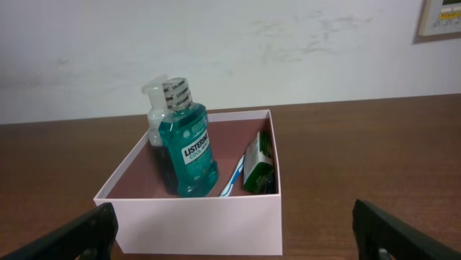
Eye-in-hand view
Prompt: the depth at the toothbrush at (231, 183)?
[A] 0.242 m
[B] 0.365 m
Response: [B] 0.365 m

Prompt: How far must the arm move sideways so the gripper is aligned with the mouthwash bottle at (183, 126)?
[A] 0.056 m left
[B] 0.056 m right
Response: [A] 0.056 m left

Prompt: Measured only along the gripper's pointing direction, how far away from the fingertips is the mouthwash bottle at (183, 126)?
[A] 0.190 m
[B] 0.116 m
Response: [A] 0.190 m

Prompt: Give me the side offset to the toothbrush at (231, 183), measured from the fingertips.
Response: 0.003 m right

